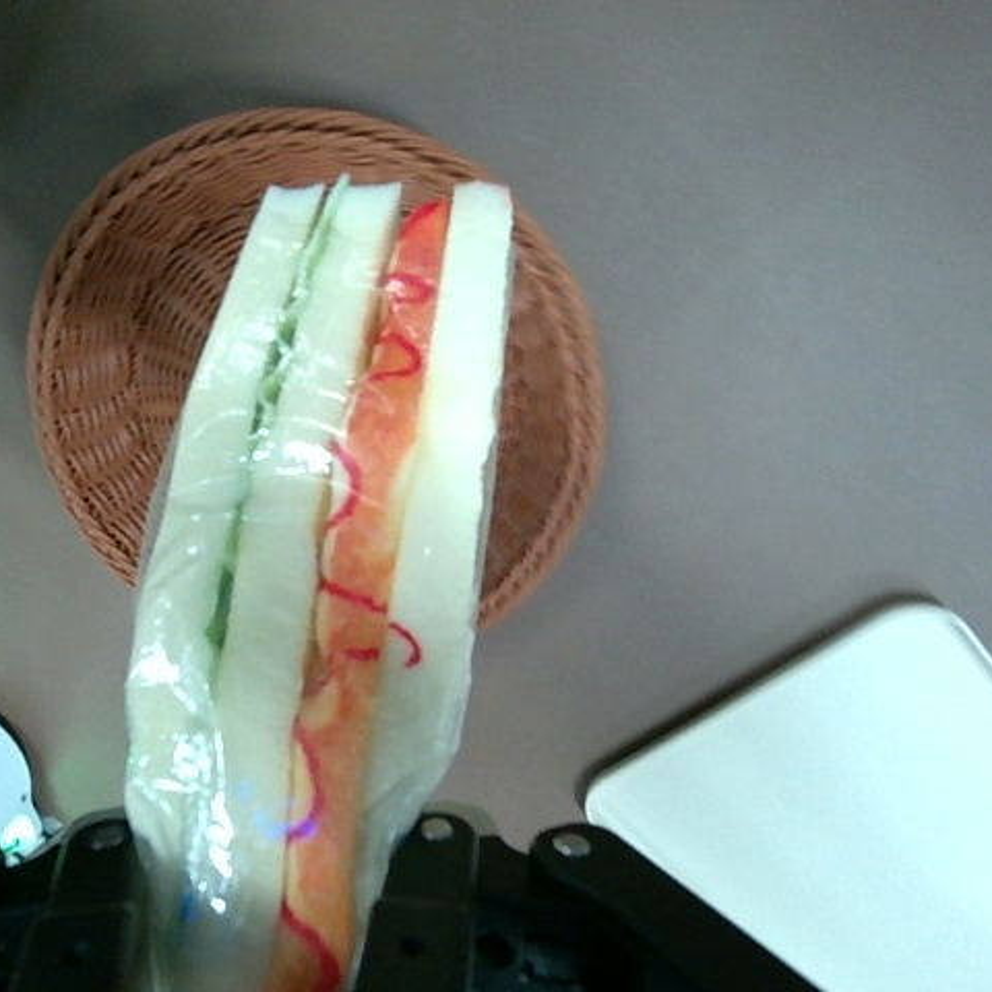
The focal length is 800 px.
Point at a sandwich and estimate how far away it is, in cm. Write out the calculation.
Location: (298, 683)
Edge pixels: (142, 564), (475, 603)
Size in the image = √((475 - 142)² + (603 - 564)²) = 335 px
True size ≈ 5.3 cm
Distance = focal length × true size / size in the image = 800 × 5.3 / 335 = 12.7 cm
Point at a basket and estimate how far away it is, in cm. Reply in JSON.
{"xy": [137, 267], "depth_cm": 41.0}
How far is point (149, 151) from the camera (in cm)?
35.8
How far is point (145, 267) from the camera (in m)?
0.413
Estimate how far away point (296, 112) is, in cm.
34.5
